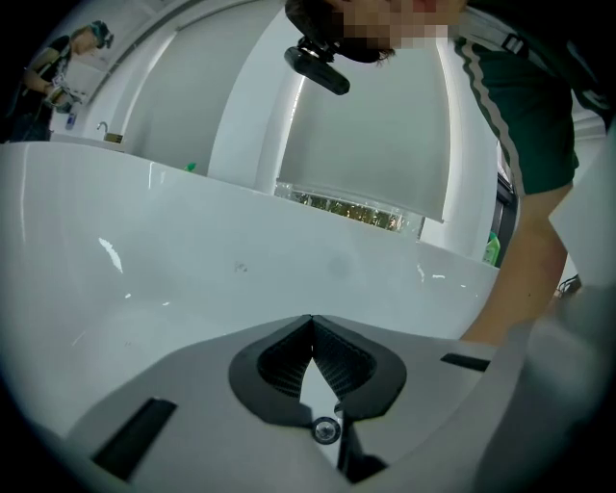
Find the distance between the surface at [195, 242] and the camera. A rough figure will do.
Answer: Close to 36 cm.
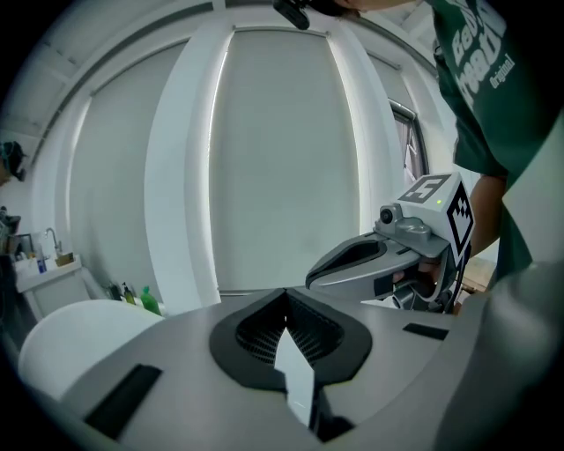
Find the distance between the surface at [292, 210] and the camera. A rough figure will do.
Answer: Close to 58 cm.
